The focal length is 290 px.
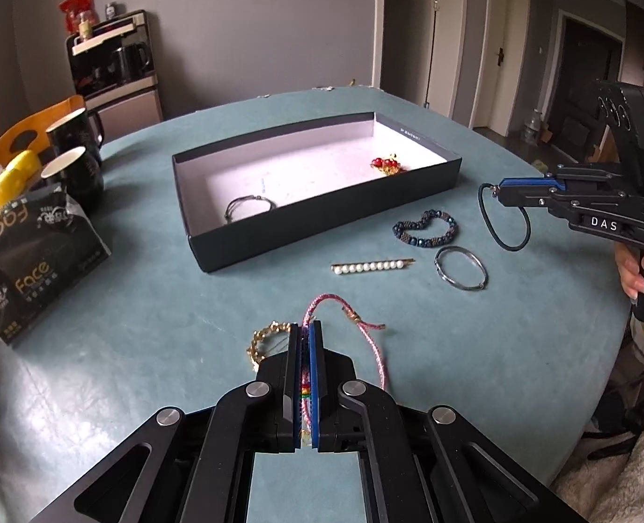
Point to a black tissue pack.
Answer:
(35,257)

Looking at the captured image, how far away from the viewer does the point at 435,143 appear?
0.32m

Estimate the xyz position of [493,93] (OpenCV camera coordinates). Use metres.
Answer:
(2.028, -1.945, 2.495)

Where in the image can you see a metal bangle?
(461, 268)

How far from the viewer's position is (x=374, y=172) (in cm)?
32.9

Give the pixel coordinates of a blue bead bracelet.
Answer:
[424,233]

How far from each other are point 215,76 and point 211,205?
1.32 metres

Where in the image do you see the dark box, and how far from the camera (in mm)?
(320, 229), 252 mm

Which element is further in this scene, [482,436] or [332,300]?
[332,300]

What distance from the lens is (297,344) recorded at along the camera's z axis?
106 mm

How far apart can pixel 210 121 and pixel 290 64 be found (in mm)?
1162

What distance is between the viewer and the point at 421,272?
0.23 metres

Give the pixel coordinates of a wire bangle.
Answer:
(248, 207)

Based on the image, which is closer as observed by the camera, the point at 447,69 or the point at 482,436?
the point at 482,436

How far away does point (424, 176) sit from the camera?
0.27 meters

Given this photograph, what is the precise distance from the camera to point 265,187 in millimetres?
303

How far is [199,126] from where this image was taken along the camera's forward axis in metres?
0.47

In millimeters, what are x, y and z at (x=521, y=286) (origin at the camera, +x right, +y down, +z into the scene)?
(180, 22, 215)

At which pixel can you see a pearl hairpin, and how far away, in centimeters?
(372,267), 22.5 centimeters

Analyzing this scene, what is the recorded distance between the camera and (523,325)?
0.19 m

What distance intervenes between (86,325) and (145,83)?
3.424 ft

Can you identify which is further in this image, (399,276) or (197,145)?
(197,145)

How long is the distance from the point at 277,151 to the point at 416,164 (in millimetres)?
184
